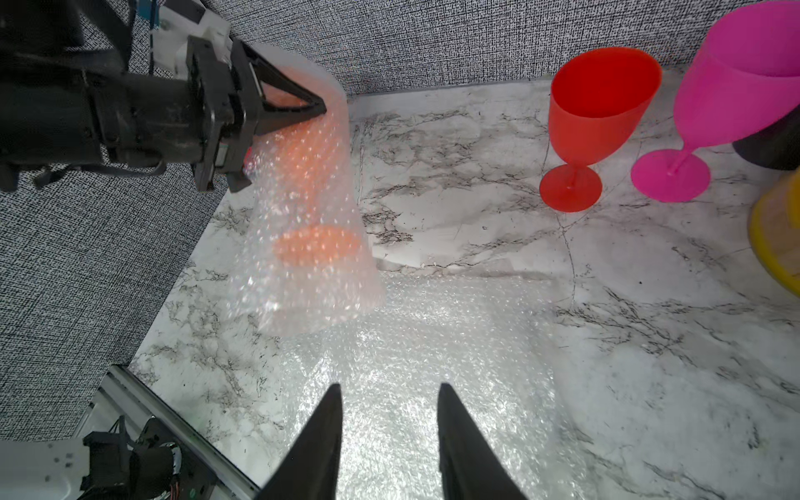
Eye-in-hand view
distance from fingertips to the bubble wrap located at [456, 330] ... 0.306 metres
